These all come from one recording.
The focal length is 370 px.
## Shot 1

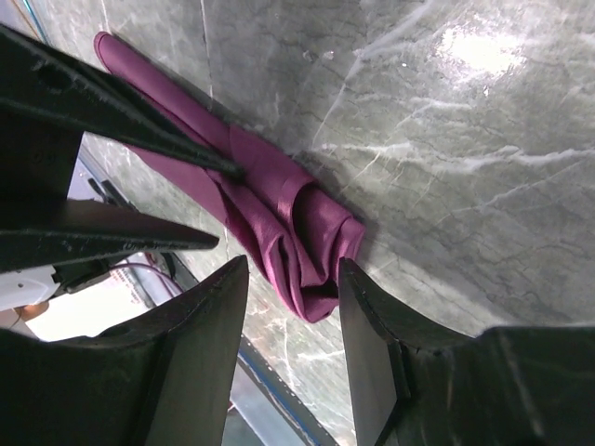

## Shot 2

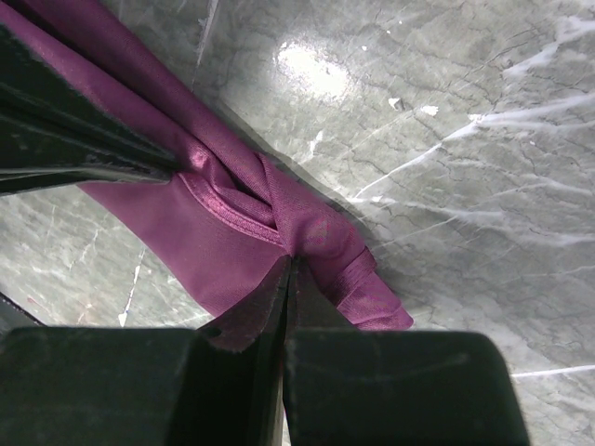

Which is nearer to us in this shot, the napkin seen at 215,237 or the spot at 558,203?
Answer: spot at 558,203
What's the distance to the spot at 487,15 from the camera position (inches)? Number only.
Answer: 3.7
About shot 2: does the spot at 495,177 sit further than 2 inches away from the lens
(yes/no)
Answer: Yes.
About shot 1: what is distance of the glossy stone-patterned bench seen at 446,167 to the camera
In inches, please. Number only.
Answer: 4.5
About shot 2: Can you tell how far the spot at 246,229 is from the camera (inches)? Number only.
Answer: 5.8
